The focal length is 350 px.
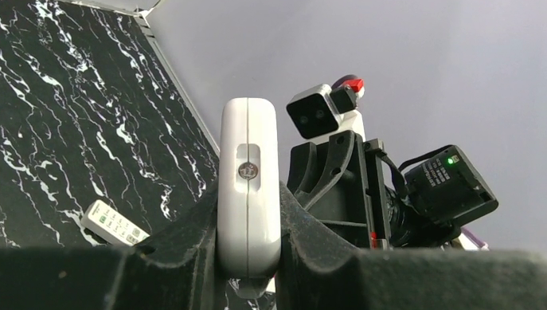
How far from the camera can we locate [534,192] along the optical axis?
2.243ft

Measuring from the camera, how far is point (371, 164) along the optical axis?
283 millimetres

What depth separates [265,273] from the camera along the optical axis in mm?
94

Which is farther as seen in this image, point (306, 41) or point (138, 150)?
point (306, 41)

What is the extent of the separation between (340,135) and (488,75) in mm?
525

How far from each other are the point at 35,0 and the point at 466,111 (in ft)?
2.687

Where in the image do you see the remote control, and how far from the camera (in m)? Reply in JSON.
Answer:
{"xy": [248, 180], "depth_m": 0.097}

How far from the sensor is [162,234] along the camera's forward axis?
0.087 meters

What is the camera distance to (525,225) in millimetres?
704

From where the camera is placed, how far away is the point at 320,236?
0.288 feet

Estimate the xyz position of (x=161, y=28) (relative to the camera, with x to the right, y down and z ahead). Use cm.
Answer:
(-29.7, -33.4, 88.2)

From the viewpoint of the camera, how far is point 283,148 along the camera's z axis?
83.5cm

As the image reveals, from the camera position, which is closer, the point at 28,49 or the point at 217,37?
the point at 28,49

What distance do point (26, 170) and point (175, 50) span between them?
0.552 meters

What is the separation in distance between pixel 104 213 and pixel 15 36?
0.310 m

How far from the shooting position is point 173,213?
599 mm

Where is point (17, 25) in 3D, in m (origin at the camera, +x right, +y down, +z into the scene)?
(-0.402, -0.203, 0.507)
